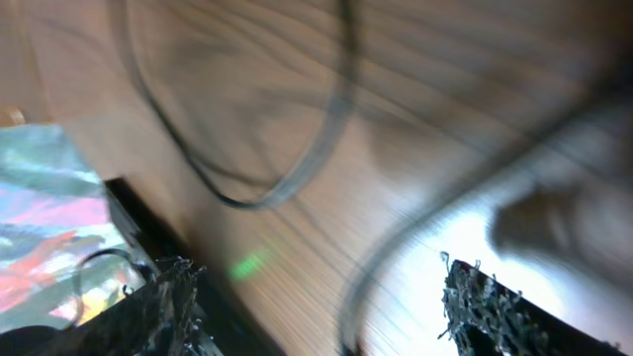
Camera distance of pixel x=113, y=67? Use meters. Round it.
Close to 0.30 meters.
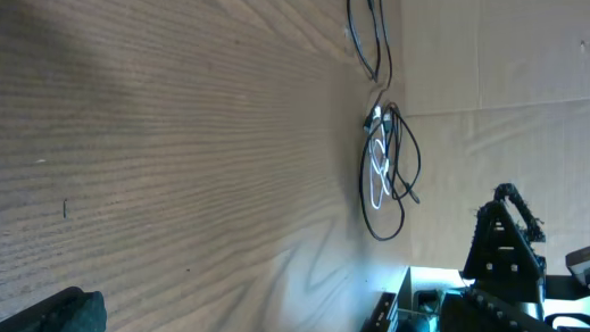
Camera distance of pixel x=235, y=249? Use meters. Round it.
Close to 0.24 meters.
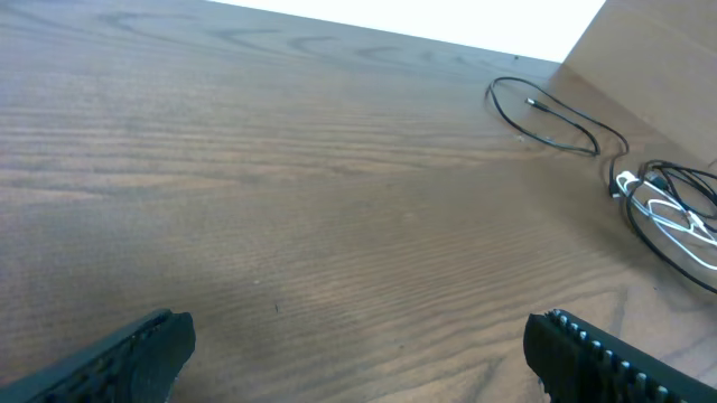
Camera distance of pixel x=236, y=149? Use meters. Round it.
Close to 0.29 meters.
